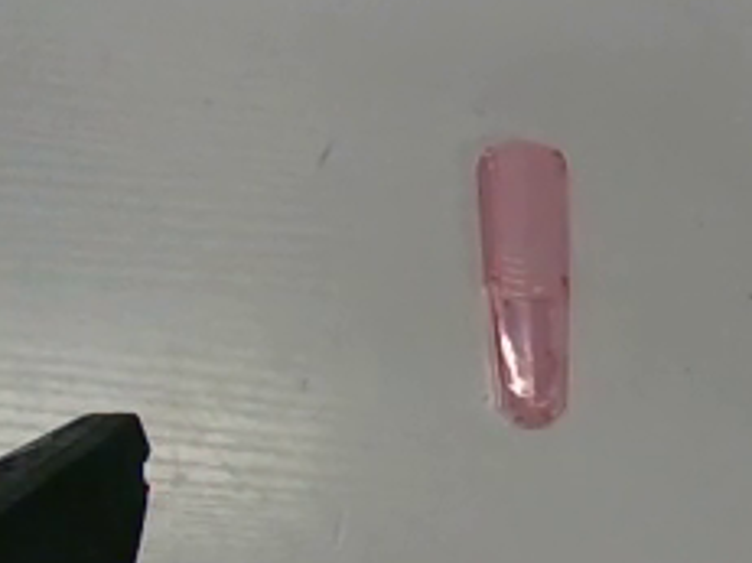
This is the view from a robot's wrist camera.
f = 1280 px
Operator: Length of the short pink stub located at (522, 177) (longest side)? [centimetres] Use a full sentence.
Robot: The longest visible dimension of the short pink stub located at (522, 177) is 8.6 cm.
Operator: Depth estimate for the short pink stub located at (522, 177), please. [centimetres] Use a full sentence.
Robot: From where the picture was taken, the short pink stub located at (522, 177) is about 38.7 cm away.
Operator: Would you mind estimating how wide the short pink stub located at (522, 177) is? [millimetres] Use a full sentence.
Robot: The real width of the short pink stub located at (522, 177) is roughly 25 mm.
